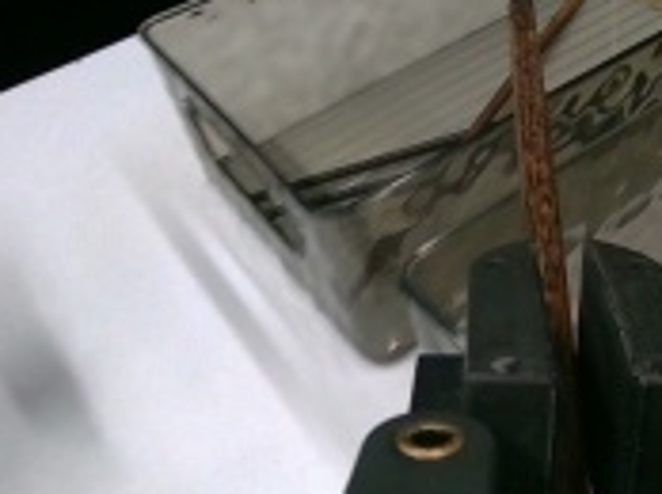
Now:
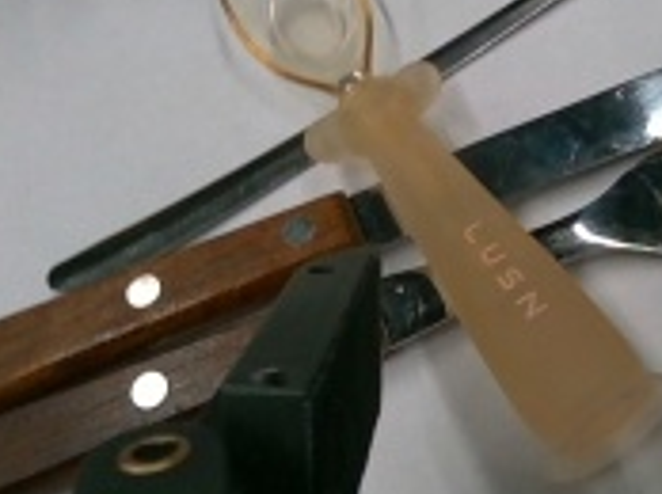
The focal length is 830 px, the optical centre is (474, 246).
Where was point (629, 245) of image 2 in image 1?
out of view
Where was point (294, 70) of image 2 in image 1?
out of view
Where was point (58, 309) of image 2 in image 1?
out of view
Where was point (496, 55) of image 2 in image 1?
out of view
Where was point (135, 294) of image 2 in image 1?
out of view
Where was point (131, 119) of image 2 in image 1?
out of view
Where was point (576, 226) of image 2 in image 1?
out of view
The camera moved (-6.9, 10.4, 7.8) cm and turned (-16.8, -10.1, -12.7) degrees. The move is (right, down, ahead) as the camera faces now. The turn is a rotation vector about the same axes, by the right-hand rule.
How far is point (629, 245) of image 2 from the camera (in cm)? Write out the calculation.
Match in image 1: out of view, so can't triangulate
Depth ≈ 13.5 cm
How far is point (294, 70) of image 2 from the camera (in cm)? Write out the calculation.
Match in image 1: out of view, so can't triangulate
Depth ≈ 16.7 cm
